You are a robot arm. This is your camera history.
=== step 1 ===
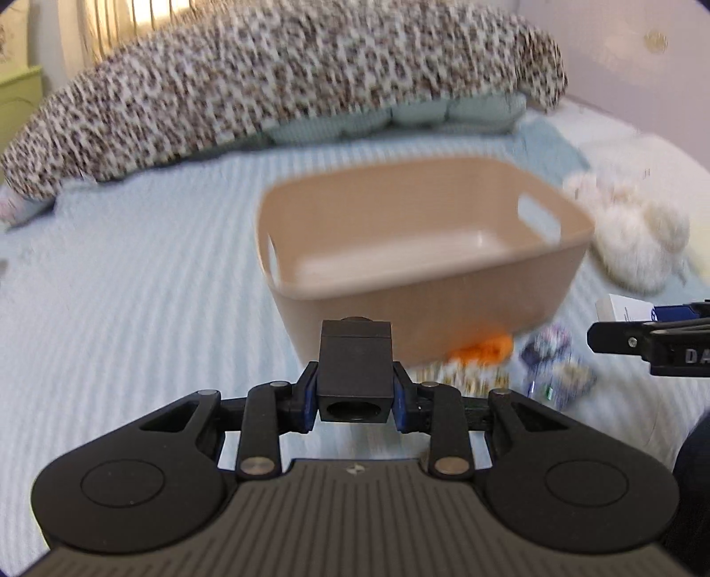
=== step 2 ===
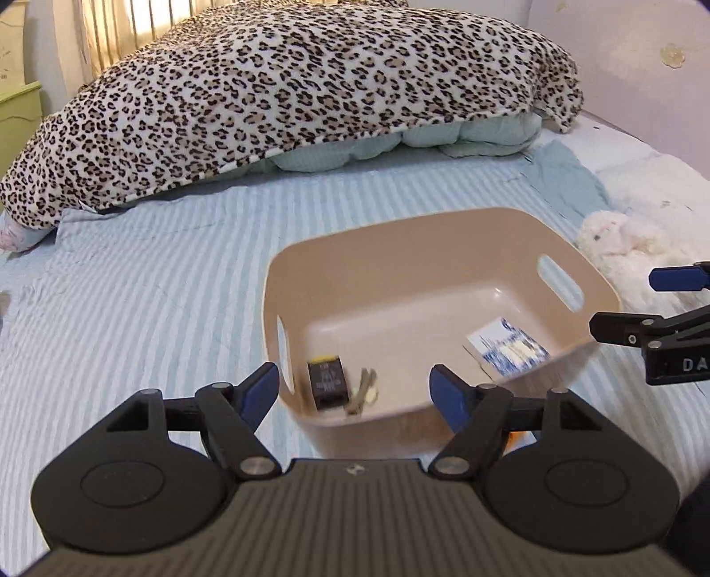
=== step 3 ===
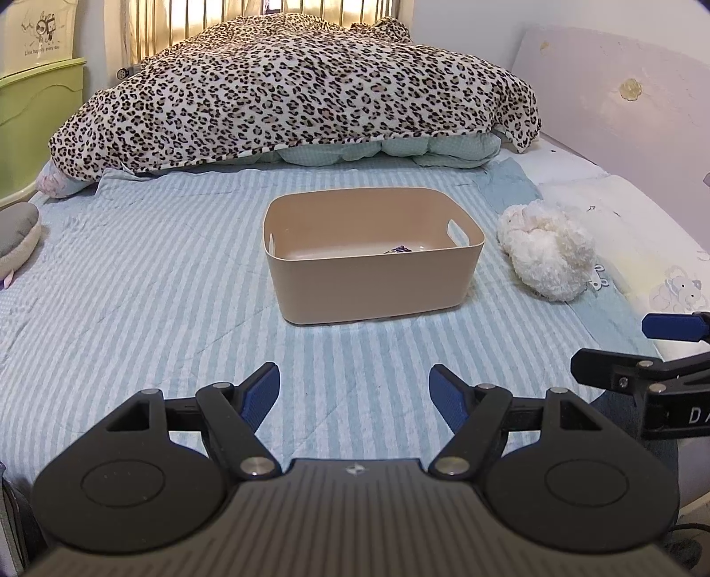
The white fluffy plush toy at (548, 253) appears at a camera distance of 0.482m.
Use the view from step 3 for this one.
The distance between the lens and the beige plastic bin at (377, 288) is 0.413m.
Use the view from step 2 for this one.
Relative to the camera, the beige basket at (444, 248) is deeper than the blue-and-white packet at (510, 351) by 0.049m.
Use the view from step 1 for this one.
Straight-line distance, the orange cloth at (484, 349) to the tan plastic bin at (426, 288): 0.113m.
